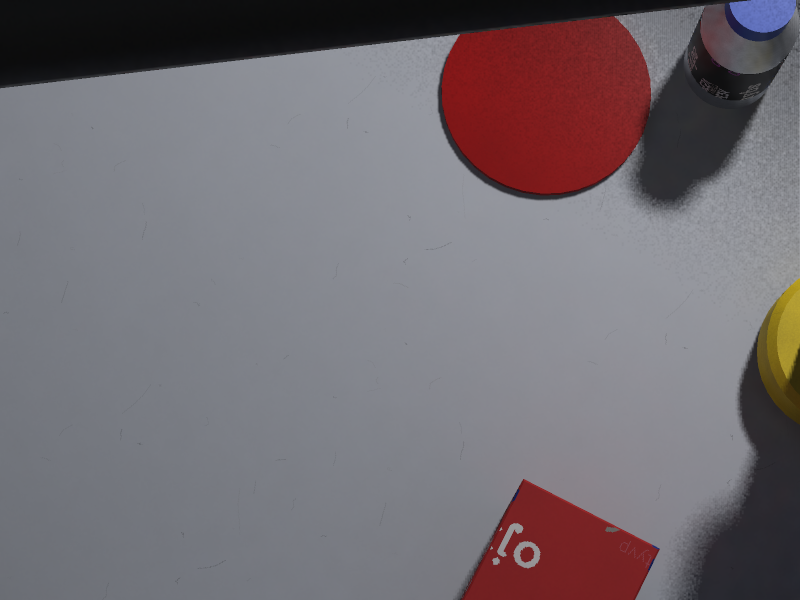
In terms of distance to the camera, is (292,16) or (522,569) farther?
(522,569)

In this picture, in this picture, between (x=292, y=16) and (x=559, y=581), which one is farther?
(x=559, y=581)

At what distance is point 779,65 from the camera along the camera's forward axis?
993 millimetres

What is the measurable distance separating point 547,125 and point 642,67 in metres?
0.055

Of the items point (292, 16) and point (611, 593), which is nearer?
point (292, 16)

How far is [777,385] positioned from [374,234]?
8.07 inches

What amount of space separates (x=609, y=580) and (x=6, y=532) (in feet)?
0.998

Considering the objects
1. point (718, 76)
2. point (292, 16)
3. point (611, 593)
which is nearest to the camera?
point (292, 16)

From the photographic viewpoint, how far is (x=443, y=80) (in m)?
1.042

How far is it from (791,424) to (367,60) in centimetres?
27.1

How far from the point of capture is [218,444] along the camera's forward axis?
1.012 m

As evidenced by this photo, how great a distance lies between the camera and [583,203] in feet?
3.396

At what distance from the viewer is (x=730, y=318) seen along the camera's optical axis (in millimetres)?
1024

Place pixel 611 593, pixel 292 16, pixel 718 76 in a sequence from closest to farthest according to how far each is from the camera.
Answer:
pixel 292 16 < pixel 611 593 < pixel 718 76

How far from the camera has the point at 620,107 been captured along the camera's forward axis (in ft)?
3.412

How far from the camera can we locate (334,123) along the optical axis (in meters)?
1.042

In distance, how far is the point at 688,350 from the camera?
1.021 m

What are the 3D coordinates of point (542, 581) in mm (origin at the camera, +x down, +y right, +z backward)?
(114, 58, -863)

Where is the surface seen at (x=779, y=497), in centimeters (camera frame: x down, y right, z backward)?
(9.3, 17.9, -100.8)

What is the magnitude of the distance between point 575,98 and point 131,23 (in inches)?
23.53

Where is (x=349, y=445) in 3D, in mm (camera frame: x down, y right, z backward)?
(69, -24, -1012)

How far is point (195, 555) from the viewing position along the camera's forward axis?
3.287 ft

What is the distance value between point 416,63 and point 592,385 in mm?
180
